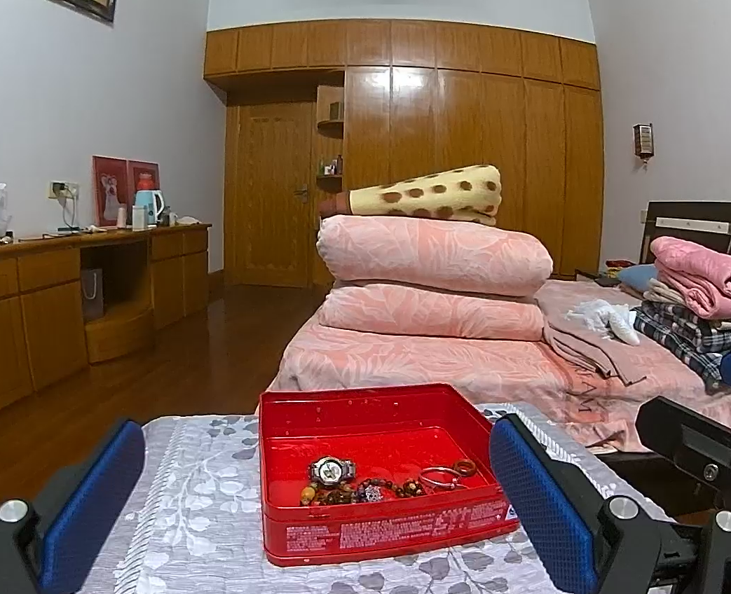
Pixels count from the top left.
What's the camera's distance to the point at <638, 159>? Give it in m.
2.69
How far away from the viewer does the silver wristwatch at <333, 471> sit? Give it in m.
0.43
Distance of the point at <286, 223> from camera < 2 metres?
nope
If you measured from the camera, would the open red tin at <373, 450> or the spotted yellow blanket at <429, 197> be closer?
open red tin
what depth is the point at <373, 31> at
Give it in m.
3.22
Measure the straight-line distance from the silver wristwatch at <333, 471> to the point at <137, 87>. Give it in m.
3.06
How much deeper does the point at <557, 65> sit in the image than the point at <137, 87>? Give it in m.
0.67
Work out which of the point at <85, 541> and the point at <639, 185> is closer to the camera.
point at <85, 541>
